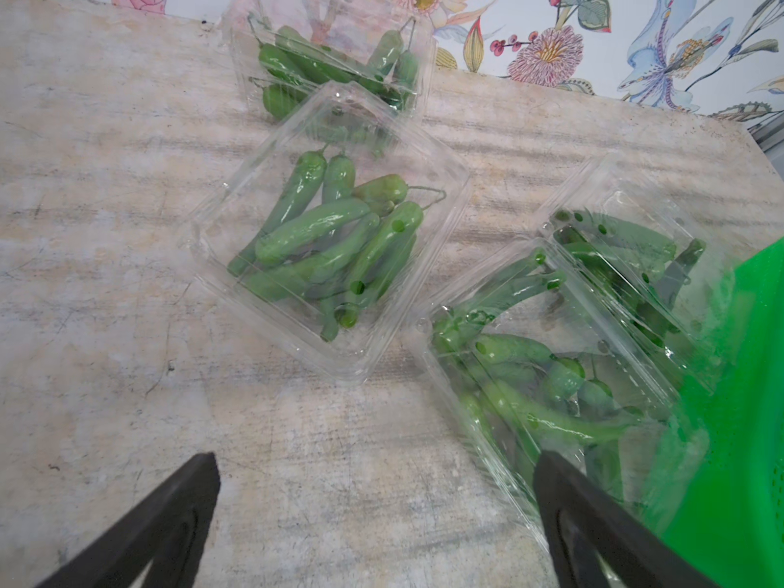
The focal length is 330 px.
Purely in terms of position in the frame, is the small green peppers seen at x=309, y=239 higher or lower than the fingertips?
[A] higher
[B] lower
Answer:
[A]
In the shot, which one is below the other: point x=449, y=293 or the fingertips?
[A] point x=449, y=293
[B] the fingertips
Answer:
[B]
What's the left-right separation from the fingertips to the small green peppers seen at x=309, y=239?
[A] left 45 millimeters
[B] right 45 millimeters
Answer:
[A]
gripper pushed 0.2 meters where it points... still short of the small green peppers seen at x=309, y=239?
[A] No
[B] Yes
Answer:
[A]
